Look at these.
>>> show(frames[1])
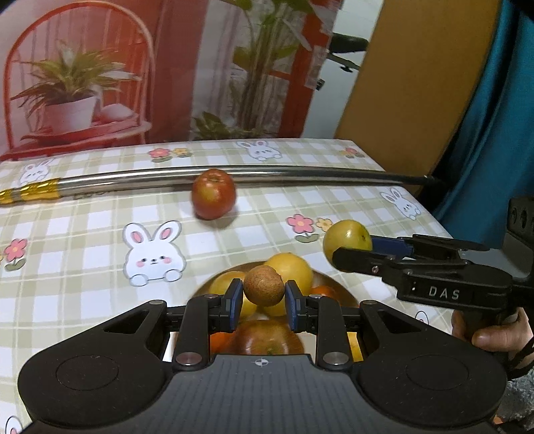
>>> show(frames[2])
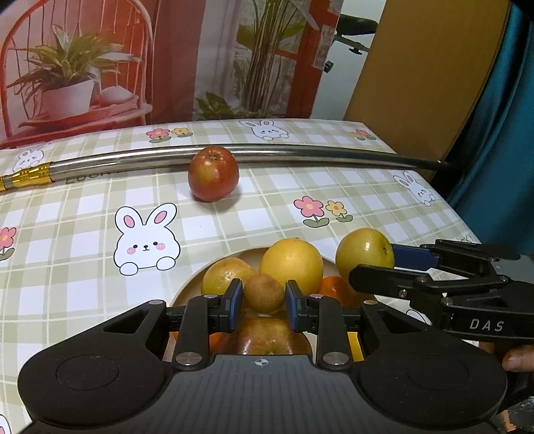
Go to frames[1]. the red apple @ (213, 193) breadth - 5.6 centimetres
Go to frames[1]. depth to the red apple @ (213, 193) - 29.2 centimetres
